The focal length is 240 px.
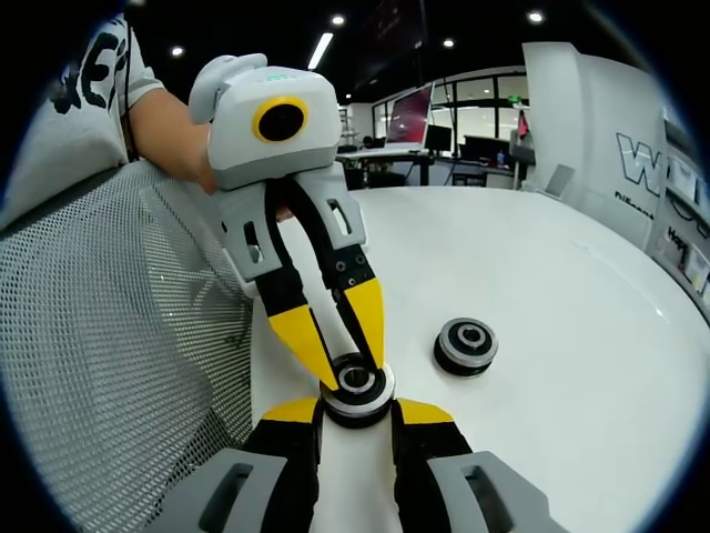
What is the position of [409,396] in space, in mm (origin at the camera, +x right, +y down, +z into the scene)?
(31, 69, 127)

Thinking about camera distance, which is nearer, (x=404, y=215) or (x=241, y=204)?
(x=241, y=204)

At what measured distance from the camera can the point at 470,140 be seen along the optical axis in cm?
246.1

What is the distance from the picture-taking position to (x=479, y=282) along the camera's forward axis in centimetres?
22.5

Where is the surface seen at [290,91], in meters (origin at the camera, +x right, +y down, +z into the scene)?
(-0.031, -0.088, 0.078)

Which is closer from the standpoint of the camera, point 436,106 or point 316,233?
point 316,233

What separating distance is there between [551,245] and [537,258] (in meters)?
0.100

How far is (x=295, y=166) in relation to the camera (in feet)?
0.385

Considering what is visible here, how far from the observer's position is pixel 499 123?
2.470 meters

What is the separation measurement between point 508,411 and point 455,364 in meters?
0.050

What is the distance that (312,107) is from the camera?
0.089m

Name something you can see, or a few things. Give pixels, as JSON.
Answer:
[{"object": "black rubber ring", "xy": [464, 371]}]

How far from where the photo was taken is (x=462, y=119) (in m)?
3.108

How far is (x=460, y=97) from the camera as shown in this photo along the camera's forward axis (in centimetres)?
285.6

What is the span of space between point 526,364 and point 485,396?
1.90 inches

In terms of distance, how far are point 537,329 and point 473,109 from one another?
4.349 meters

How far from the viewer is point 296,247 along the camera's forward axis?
308 millimetres

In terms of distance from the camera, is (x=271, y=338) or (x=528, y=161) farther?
(x=528, y=161)
